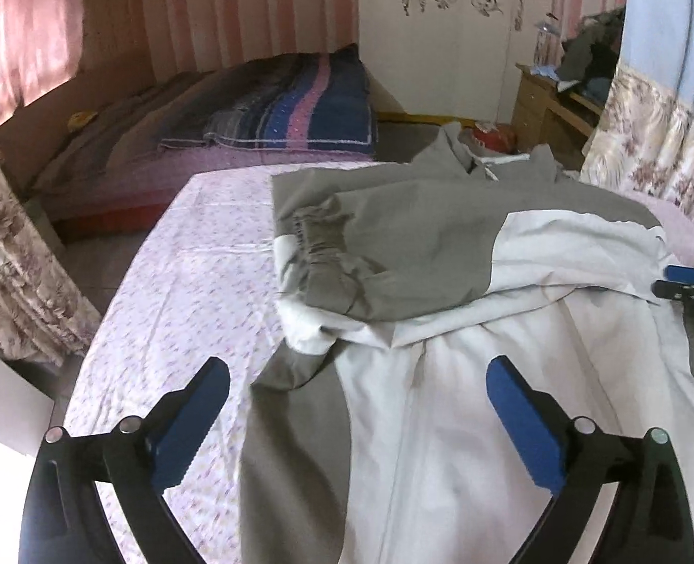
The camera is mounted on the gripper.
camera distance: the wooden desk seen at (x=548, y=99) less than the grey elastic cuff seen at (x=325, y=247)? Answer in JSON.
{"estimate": false}
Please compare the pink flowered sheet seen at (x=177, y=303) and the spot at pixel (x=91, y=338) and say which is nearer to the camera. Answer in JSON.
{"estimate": "pink flowered sheet seen at (x=177, y=303)"}
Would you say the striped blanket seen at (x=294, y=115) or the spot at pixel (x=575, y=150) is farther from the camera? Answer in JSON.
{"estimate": "spot at pixel (x=575, y=150)"}
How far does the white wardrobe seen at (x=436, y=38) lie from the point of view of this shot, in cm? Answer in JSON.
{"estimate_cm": 177.3}
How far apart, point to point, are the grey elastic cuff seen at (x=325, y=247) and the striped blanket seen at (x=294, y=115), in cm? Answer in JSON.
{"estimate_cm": 108.1}
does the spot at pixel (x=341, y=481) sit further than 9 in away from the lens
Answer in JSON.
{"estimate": false}
